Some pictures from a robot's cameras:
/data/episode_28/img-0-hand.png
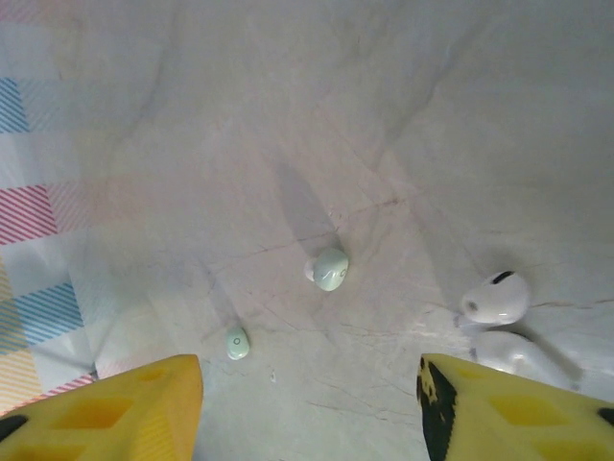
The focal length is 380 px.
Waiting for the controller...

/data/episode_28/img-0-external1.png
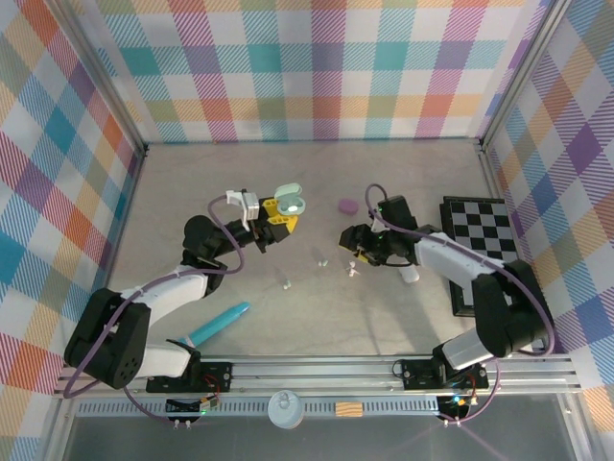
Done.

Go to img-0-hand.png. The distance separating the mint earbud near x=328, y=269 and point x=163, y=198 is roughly 19 cm.
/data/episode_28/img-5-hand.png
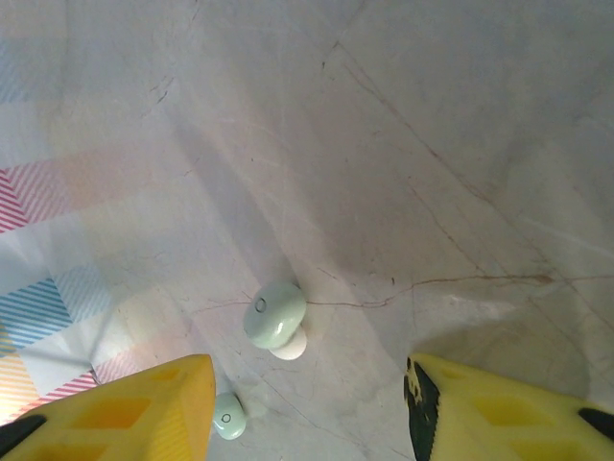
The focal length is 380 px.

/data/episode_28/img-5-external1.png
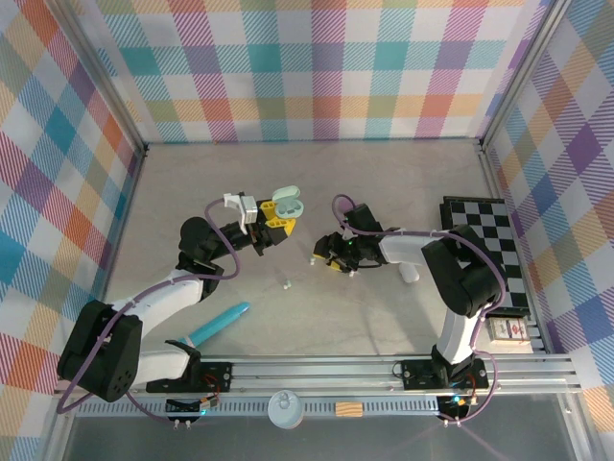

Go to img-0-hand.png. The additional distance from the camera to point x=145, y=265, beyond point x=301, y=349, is 15 cm.
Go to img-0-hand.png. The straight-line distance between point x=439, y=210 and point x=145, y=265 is 31 cm.
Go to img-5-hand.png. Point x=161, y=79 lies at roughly 13 cm from the camera.
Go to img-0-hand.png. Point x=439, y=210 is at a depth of 15 cm.
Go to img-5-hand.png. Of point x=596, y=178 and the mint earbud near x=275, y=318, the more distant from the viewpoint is the mint earbud near x=275, y=318.
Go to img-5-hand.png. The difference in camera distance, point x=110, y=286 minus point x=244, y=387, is 12 cm.
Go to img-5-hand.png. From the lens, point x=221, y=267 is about 15 cm away.
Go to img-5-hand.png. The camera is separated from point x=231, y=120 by 11 cm.
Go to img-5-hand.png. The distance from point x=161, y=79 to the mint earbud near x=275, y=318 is 9 cm.
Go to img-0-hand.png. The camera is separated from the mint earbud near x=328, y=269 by 18 cm.
